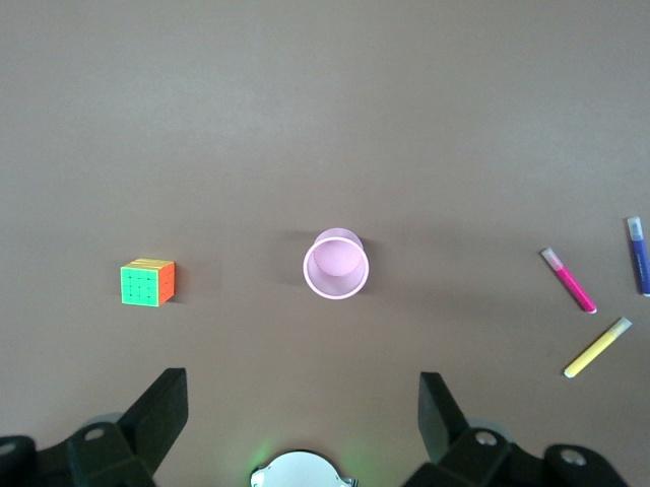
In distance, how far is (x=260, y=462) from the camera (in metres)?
0.72

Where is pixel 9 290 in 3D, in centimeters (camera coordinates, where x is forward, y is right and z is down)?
(67.8, -55.3, 7.5)

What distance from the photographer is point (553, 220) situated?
607 mm

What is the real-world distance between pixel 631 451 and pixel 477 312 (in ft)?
1.22

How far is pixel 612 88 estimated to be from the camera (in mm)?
563

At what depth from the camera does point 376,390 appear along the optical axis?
0.68 metres

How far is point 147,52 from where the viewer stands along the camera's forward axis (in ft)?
1.93

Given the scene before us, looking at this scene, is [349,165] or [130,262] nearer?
[349,165]

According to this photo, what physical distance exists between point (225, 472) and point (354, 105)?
27.14 inches

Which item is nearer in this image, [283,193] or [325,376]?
[283,193]

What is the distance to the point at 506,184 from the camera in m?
0.60

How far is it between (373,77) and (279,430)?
61.4 centimetres

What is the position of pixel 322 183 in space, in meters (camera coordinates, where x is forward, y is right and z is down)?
(0.614, -0.008, -0.101)

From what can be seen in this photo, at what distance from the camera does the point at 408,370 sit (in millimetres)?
669

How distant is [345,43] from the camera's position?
571mm

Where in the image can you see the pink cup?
(336, 264)

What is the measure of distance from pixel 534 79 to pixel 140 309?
2.371ft
